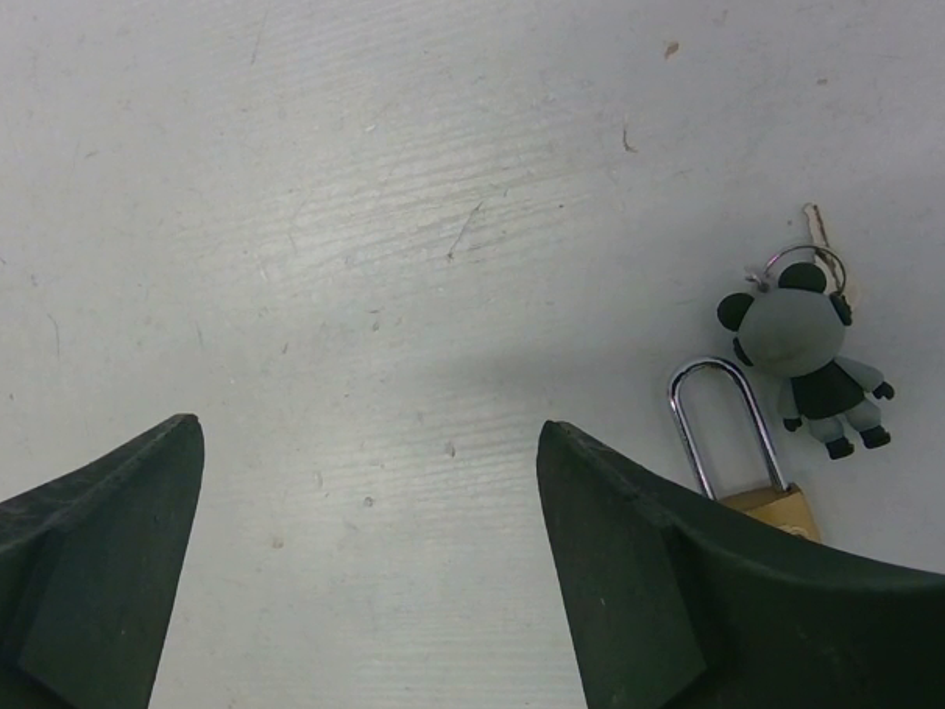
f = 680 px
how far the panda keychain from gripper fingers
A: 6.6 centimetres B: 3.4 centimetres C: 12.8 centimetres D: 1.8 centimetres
C
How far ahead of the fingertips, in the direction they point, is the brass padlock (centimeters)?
1.3 centimetres
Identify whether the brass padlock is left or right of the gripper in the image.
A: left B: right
B
